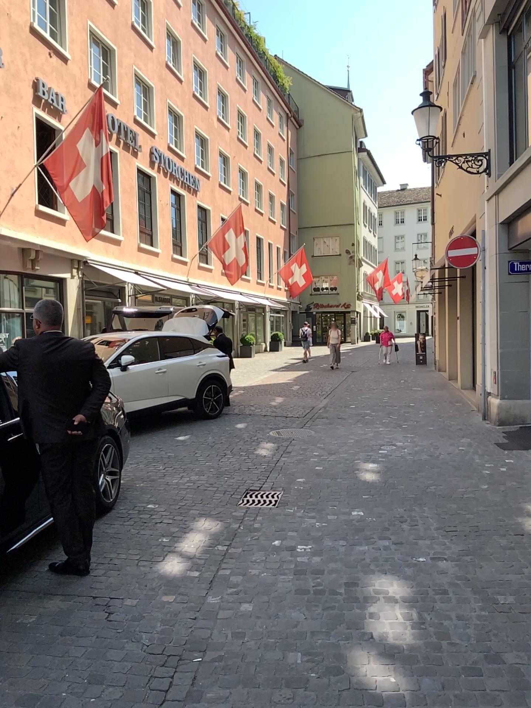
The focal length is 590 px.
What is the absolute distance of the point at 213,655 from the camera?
9.58ft

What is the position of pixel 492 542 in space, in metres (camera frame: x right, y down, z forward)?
(1.62, 1.37, 4.25)

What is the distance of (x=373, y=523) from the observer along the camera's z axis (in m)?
4.77

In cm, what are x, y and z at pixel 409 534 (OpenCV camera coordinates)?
(108, 138, 447)

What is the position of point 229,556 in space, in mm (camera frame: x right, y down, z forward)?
(-264, 1455, 4215)

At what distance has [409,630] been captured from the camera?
3.07m

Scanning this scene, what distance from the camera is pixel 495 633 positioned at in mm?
3002

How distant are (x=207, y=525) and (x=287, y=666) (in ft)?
7.02

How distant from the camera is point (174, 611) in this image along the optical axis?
11.1 feet

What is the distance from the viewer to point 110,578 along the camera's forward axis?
3846 mm

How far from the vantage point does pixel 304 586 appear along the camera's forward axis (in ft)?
12.1

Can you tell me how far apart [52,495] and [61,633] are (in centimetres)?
105

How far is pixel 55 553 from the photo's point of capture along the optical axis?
14.0ft

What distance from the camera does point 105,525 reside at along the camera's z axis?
4887 mm
